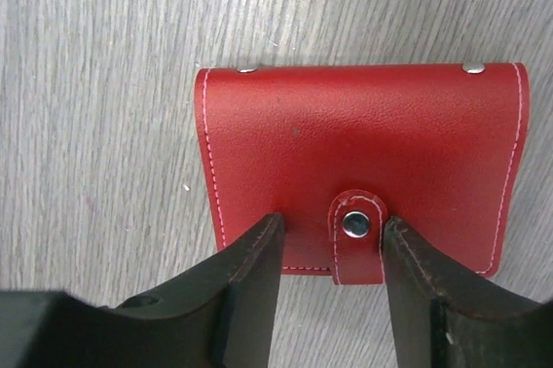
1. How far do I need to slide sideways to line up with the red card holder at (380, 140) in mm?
That's 16 mm right.
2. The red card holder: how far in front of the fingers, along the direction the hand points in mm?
Something like 10 mm.
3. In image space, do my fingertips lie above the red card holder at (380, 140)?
No.
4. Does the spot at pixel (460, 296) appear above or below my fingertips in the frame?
In the frame, the spot at pixel (460, 296) is below the fingertips.
